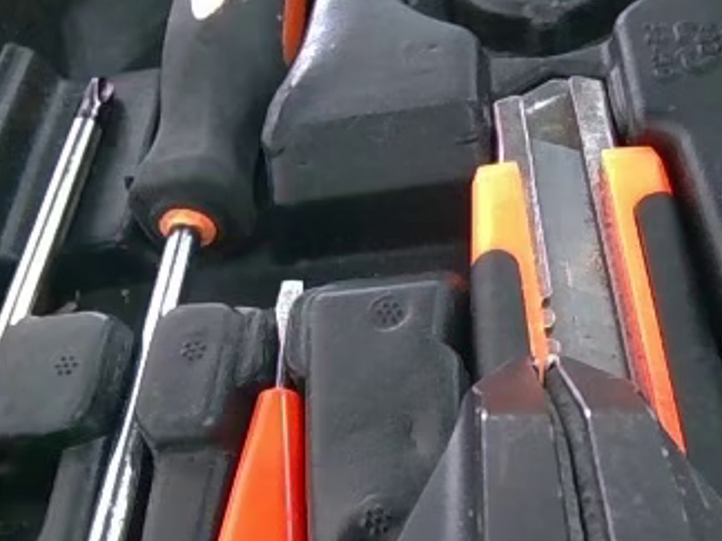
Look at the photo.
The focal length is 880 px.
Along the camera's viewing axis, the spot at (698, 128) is 4.7 inches out.
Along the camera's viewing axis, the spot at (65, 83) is 7.1 inches out.
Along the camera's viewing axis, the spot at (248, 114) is 6.0 inches out.
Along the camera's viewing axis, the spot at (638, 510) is 2.5 inches out.
